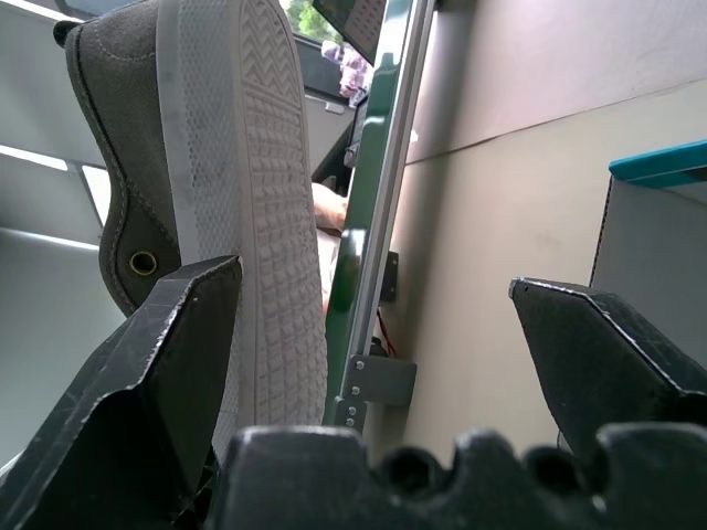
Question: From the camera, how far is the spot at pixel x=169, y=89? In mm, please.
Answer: 103 millimeters.

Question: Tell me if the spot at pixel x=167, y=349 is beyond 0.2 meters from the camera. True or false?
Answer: False.

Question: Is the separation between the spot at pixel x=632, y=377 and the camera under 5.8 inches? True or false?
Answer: True.

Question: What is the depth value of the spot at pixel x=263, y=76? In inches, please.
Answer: 4.6 inches.

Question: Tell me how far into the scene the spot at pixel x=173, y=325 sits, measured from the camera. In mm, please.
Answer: 67 millimeters.

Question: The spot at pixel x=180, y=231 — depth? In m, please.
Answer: 0.108 meters.

